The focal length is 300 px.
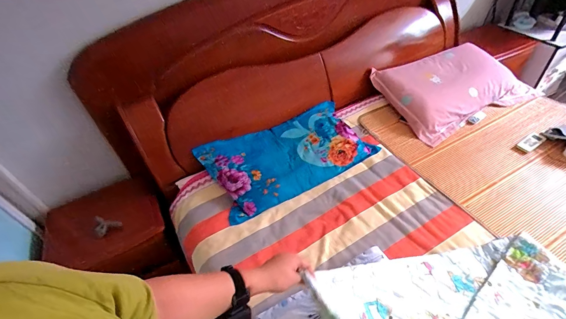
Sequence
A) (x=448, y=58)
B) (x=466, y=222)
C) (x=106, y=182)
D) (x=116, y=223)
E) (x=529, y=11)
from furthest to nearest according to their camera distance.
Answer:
(x=529, y=11) > (x=448, y=58) > (x=106, y=182) > (x=116, y=223) > (x=466, y=222)

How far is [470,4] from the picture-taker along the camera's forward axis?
205.4cm

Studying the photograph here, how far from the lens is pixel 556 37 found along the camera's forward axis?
1.83 m

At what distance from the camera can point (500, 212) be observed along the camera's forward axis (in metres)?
1.06

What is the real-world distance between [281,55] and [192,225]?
886 mm

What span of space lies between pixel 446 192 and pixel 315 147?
54.5 centimetres

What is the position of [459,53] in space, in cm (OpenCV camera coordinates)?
(96.1, -57.5, 162.0)

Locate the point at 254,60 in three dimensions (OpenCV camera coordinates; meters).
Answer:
(-0.134, -0.473, 1.415)

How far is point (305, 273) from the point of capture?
0.60 meters

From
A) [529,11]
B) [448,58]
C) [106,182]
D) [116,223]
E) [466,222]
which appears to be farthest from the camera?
[529,11]

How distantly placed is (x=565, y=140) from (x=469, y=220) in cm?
61.6

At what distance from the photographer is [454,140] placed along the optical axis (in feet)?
4.39

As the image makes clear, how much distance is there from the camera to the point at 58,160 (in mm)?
1265

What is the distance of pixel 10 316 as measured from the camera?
17.7 centimetres

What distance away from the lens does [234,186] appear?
120.4cm

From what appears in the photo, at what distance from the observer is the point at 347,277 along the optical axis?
28.51 inches

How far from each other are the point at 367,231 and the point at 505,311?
17.07 inches

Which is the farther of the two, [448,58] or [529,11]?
[529,11]

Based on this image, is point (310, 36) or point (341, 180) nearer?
point (341, 180)

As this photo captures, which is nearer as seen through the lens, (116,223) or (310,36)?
(116,223)

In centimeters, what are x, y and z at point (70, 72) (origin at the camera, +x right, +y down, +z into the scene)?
(-72.8, -30.0, 102.0)

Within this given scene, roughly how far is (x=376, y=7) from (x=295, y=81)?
1.910 ft

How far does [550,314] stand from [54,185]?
71.24 inches
